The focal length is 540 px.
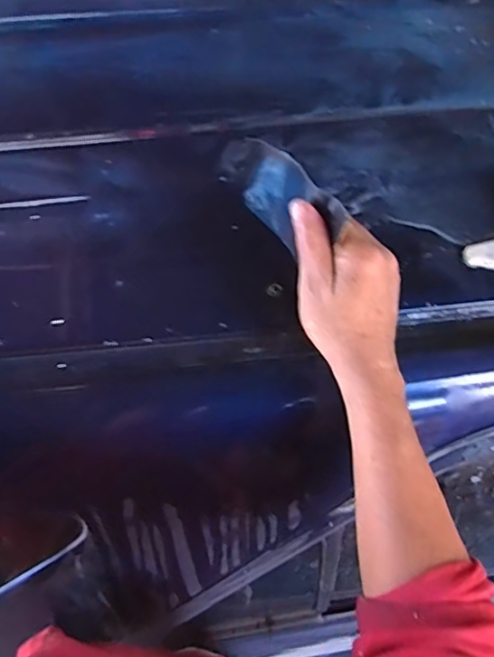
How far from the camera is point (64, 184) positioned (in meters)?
0.521

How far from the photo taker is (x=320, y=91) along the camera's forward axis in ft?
1.902

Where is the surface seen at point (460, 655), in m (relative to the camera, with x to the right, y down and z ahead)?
(0.133, 0.204, 0.315)

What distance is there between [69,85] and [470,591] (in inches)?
23.73

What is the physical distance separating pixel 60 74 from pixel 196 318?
325 mm

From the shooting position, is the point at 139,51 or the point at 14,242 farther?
the point at 139,51

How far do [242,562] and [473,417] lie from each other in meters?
0.279

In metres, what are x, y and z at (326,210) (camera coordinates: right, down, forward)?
(0.058, -0.084, 0.395)

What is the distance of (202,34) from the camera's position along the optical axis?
61.3 centimetres

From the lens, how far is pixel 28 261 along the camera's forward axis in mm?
490

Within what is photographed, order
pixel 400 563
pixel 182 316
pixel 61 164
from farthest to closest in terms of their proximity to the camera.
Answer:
pixel 61 164, pixel 182 316, pixel 400 563

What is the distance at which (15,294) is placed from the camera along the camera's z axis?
0.477m

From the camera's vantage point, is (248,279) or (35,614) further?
(35,614)

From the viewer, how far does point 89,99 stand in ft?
1.970

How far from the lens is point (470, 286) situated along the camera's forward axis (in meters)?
0.498

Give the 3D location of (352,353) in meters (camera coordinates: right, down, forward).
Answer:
(0.076, 0.019, 0.383)

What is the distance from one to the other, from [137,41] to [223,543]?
0.533 m

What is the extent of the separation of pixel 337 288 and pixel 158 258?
186 mm

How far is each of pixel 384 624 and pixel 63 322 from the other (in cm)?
34.4

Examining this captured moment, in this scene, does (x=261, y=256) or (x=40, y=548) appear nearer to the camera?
(x=261, y=256)

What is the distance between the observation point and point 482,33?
641 mm

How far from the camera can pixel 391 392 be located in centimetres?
38.3

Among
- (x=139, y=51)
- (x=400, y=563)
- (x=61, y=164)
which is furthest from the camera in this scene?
(x=139, y=51)
